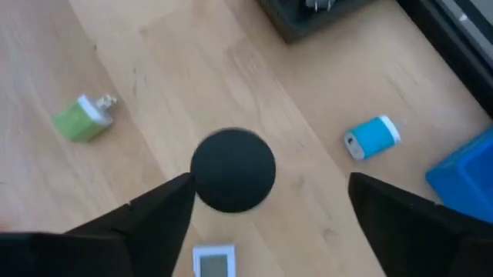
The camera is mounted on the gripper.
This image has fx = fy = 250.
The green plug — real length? approximately 5.1 cm
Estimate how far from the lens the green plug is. approximately 20.6 cm
